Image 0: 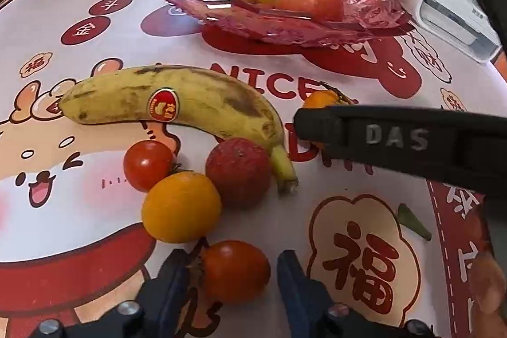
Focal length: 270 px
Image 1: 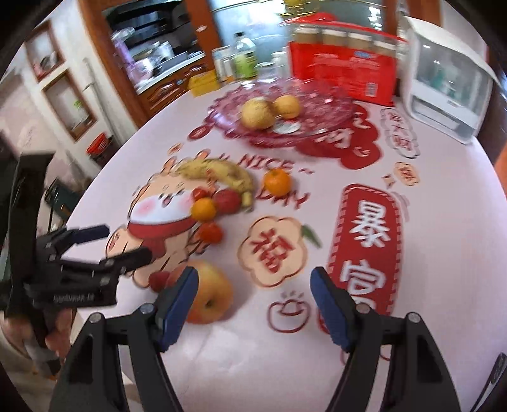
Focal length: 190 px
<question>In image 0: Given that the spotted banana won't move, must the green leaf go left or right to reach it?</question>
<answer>left</answer>
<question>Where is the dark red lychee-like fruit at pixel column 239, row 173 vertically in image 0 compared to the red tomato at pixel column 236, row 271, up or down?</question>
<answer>up</answer>
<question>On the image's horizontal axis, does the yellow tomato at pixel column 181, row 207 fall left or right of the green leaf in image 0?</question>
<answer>left</answer>
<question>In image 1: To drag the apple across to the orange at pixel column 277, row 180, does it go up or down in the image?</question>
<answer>up</answer>
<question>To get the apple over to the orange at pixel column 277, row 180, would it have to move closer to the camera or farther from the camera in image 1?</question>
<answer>farther</answer>
